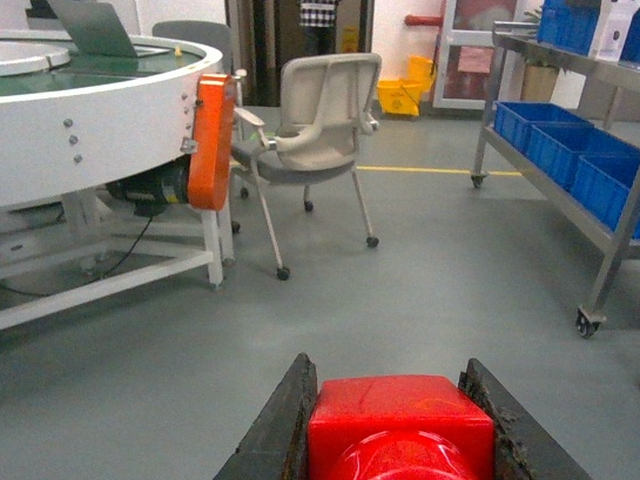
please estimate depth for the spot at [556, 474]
Somewhere near 6.5cm.
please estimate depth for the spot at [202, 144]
Somewhere near 153.7cm.
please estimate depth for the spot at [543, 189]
Somewhere near 202.6cm.
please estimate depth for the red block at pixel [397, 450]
Somewhere near 7.0cm.
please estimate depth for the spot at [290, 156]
Somewhere near 183.2cm.
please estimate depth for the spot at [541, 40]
Somewhere near 241.9cm.
